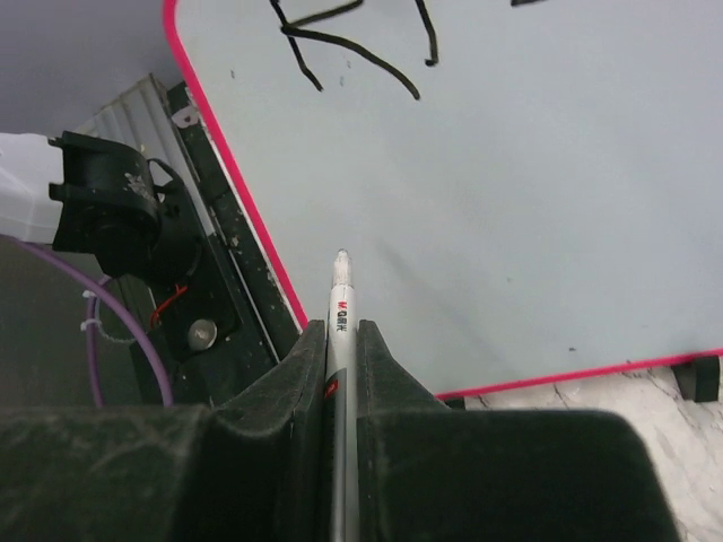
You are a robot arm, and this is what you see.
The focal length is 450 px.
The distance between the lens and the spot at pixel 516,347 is 0.278 meters.
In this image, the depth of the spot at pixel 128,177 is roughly 0.339 meters.
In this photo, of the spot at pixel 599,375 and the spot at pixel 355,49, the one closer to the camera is the spot at pixel 355,49.
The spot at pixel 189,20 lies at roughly 0.197 meters from the camera.
